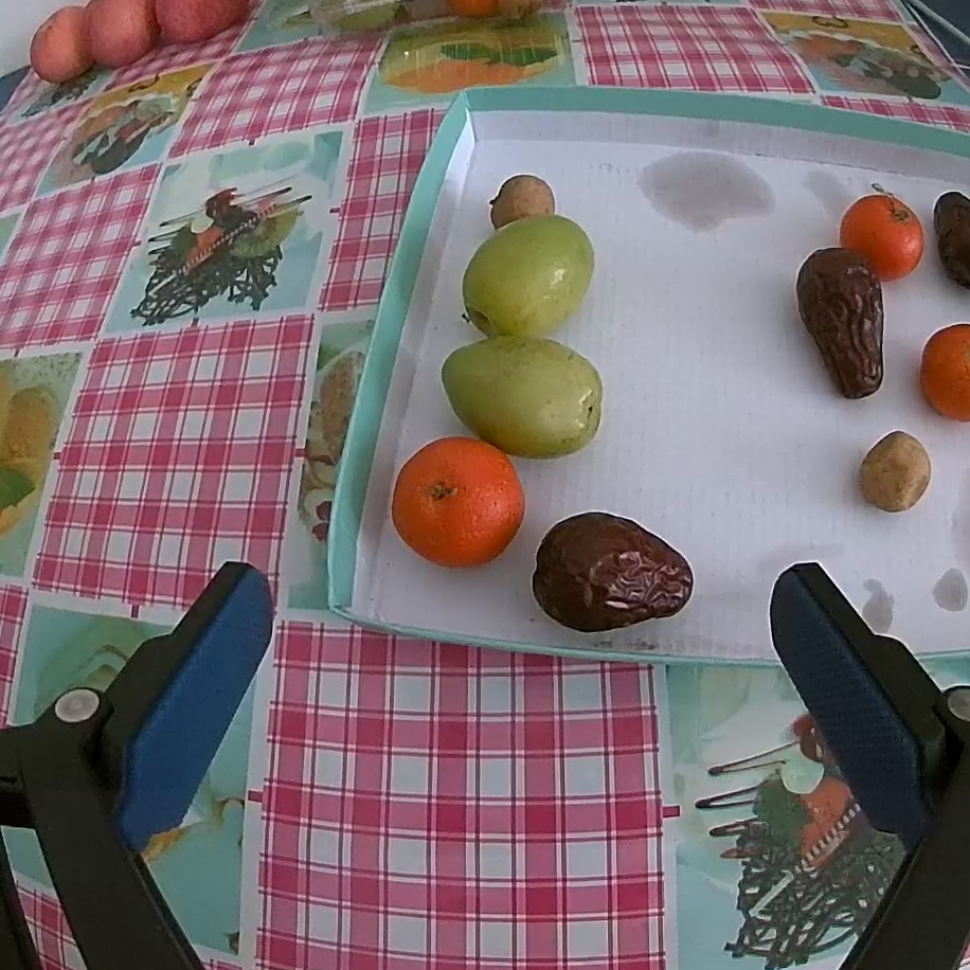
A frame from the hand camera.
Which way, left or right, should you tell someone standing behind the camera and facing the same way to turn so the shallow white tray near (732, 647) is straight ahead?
right
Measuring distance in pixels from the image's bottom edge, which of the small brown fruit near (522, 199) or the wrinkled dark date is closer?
the wrinkled dark date
